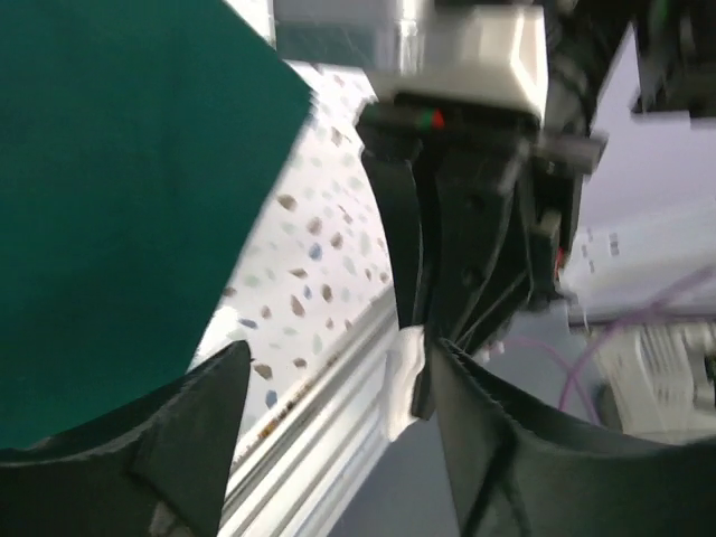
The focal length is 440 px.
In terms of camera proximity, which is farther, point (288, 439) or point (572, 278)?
point (572, 278)

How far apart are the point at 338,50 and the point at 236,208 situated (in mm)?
298

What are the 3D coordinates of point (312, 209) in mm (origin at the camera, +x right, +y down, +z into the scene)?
(-53, -63, 441)

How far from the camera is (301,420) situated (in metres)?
0.395

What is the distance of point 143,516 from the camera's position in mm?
72

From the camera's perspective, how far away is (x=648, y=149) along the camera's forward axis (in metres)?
0.647

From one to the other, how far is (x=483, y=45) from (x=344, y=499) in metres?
0.408

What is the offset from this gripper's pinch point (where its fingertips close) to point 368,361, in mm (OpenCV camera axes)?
(12, 71, 315)

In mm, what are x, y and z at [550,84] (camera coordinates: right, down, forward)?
(67, -68, 157)

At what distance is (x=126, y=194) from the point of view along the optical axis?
12.41 inches

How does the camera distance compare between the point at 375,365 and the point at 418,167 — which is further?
the point at 375,365

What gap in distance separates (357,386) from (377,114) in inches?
13.70

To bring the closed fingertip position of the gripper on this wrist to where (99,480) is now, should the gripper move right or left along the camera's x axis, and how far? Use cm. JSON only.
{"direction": "left", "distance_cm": 2.9}

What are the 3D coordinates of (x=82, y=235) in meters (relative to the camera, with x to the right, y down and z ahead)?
(-0.191, -0.025, 0.292)

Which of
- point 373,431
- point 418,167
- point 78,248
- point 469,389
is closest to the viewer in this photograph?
point 469,389

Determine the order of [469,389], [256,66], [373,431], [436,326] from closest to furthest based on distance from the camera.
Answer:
[469,389] < [436,326] < [256,66] < [373,431]

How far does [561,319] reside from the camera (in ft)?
2.646

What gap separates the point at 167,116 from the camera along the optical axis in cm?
34.5

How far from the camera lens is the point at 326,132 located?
470 millimetres

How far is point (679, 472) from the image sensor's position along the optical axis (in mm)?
40

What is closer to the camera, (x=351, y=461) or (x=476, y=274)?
(x=476, y=274)

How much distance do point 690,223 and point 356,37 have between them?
43.2 centimetres

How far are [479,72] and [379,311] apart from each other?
38.4 cm

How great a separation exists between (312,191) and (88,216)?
20.6 cm

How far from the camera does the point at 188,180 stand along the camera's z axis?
35.0cm

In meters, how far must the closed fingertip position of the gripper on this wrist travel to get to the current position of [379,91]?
0.087

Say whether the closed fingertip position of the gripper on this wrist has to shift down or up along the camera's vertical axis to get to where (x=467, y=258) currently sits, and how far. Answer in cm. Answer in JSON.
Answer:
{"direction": "up", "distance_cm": 2.9}
